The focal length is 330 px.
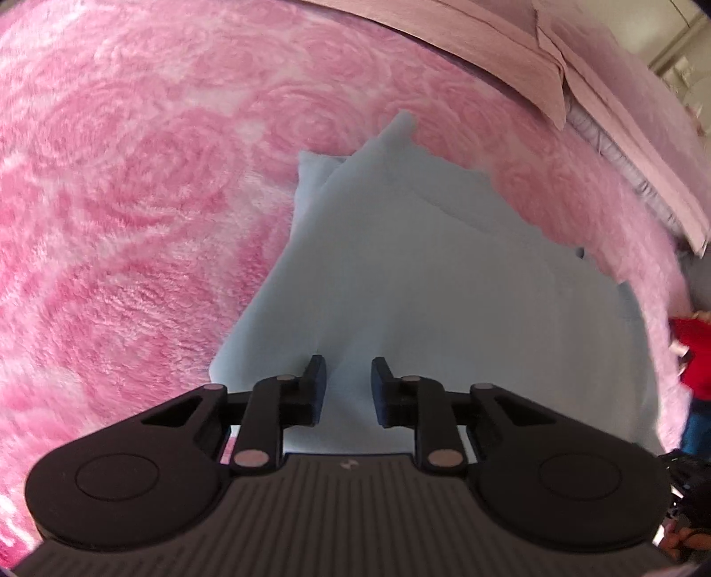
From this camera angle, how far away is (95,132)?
0.184 m

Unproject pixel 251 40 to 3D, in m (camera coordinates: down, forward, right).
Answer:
(-0.279, 0.292, -0.110)

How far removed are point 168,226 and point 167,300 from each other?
0.049 m

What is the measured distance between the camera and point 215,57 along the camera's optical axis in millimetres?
262

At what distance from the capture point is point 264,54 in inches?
11.30

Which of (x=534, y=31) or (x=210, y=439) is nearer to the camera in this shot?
(x=210, y=439)

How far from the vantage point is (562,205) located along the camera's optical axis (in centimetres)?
38.7

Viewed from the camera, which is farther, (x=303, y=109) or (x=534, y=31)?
(x=534, y=31)

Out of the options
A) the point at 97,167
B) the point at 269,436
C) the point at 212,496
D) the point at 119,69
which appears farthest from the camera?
the point at 119,69

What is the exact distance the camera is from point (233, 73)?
0.854ft

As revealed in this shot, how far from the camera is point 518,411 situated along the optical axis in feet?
0.261

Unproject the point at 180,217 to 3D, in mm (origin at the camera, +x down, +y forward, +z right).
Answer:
(-42, 188, -106)

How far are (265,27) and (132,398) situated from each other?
1.364 feet

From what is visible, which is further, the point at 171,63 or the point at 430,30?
the point at 430,30

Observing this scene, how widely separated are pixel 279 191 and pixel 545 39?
0.507m

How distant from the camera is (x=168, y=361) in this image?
0.153m

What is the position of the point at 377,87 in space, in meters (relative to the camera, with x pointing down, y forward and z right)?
(-0.221, 0.325, 0.035)

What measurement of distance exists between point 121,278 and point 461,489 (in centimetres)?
19.0

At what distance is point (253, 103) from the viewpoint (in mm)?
252

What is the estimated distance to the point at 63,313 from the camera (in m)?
0.135

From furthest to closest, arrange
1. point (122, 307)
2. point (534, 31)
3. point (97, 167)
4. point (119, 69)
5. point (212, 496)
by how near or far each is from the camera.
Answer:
point (534, 31)
point (119, 69)
point (97, 167)
point (122, 307)
point (212, 496)

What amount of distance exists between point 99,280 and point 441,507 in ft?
0.642

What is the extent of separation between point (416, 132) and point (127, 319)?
1.012ft
